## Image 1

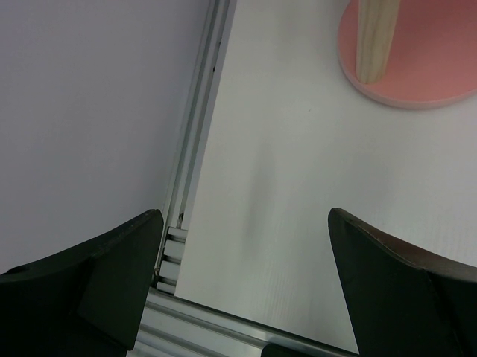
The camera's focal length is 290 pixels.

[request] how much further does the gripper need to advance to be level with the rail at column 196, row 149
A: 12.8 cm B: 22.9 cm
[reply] B
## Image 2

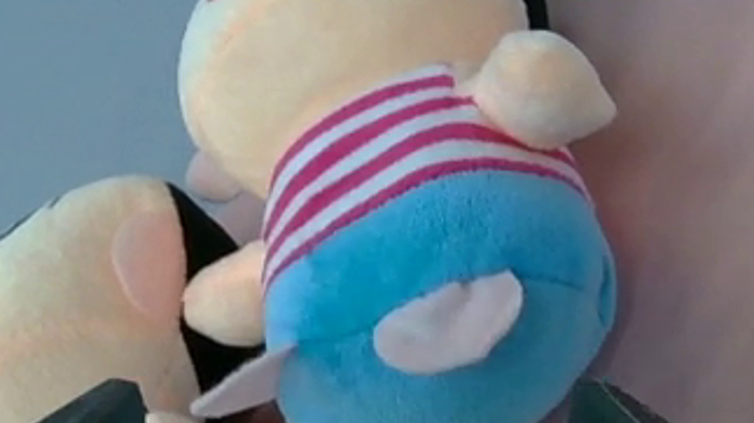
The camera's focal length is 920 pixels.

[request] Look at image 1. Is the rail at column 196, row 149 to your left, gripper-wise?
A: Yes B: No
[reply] A
